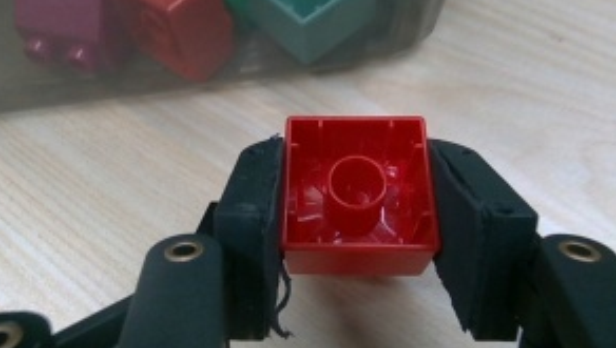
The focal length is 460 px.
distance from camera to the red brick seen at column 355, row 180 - 88 mm
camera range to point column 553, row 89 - 152 mm
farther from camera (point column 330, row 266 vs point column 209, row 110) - point column 209, row 110
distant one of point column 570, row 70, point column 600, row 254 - point column 570, row 70
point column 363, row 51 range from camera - 154 mm
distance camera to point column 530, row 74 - 155 mm
